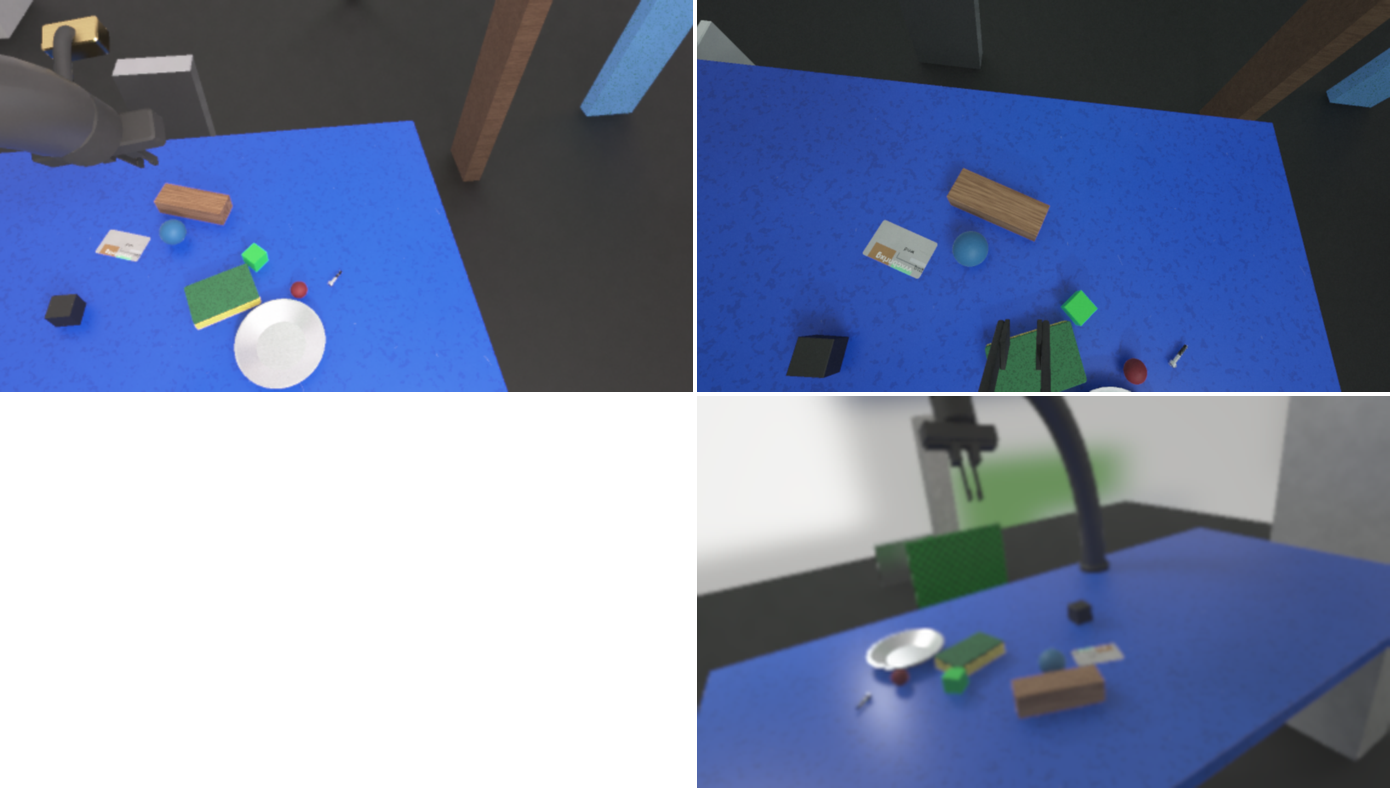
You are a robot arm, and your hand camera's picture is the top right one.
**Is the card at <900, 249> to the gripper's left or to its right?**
left

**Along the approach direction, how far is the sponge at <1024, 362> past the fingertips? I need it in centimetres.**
21.7 centimetres

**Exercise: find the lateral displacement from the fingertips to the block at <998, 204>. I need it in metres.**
left 0.057 metres

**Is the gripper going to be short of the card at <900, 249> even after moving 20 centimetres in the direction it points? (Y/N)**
Y

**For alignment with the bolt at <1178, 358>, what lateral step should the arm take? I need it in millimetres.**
right 190 millimetres

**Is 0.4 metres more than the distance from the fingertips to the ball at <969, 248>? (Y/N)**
Y

